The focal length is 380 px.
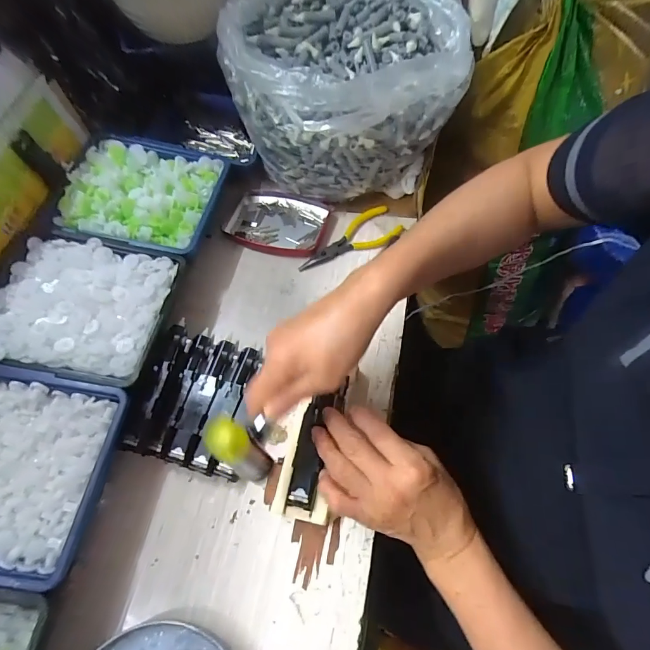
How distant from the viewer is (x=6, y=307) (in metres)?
0.349

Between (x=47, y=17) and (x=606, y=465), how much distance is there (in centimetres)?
63.2

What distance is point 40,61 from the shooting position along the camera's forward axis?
41.5cm

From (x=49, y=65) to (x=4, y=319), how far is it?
0.290 m

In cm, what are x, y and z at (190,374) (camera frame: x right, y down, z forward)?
(-13.0, 4.8, 36.9)

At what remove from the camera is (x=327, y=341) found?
0.251 m

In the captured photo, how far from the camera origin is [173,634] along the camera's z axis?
27.8 centimetres

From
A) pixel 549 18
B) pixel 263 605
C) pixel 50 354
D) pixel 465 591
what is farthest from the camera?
pixel 549 18

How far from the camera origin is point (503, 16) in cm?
39.9

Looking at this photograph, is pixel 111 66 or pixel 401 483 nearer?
pixel 401 483

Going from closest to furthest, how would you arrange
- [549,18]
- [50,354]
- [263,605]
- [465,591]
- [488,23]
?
[465,591], [263,605], [50,354], [549,18], [488,23]

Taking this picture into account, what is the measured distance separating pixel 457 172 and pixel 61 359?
19.29 inches

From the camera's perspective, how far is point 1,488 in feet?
0.949

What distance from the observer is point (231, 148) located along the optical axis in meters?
0.507

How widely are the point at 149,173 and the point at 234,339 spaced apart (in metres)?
0.222

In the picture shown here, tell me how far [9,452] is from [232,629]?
0.220m

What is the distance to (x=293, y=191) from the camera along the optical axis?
0.463 metres

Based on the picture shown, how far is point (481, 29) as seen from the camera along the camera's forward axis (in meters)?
0.429

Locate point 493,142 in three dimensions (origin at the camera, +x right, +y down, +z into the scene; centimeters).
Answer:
(20.9, -22.5, 47.2)

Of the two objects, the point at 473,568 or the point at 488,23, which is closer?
the point at 473,568

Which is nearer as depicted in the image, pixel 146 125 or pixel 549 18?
pixel 549 18

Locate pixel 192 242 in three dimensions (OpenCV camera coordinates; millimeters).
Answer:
(-142, -89, 410)

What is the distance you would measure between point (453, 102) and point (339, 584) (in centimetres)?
45.8
